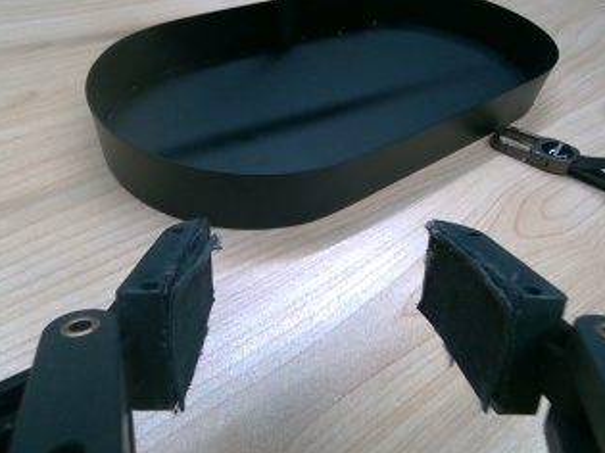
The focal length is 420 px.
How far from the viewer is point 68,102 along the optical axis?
22.9cm

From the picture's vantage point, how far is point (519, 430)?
133 mm

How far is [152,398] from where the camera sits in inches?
2.92

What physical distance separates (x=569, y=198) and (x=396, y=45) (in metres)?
0.175

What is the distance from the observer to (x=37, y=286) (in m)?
0.147

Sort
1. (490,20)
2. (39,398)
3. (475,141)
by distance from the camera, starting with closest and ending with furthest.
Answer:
(39,398) < (475,141) < (490,20)

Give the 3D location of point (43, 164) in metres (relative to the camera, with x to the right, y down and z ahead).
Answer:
(-0.124, -0.030, 0.192)

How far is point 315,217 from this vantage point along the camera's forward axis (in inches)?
7.25

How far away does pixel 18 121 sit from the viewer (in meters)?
0.213

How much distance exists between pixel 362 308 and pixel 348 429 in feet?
0.145

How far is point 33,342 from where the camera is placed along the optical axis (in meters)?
0.133

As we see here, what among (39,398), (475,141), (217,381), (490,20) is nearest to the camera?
(39,398)

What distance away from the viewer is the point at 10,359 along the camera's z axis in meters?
0.128

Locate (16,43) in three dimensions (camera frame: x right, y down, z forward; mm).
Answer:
(-196, -126, 272)

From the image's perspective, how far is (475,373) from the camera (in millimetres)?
82

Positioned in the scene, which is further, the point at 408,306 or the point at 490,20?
the point at 490,20

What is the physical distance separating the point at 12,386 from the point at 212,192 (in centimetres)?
10.9

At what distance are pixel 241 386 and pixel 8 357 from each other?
0.076 meters

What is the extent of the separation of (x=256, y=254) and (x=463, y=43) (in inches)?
10.52

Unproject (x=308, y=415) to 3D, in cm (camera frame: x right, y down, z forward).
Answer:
(0.2, 5.8, 12.8)

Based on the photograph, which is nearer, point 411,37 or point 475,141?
point 475,141

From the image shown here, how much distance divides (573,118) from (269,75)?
0.640 ft

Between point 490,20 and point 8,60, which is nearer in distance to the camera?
point 8,60
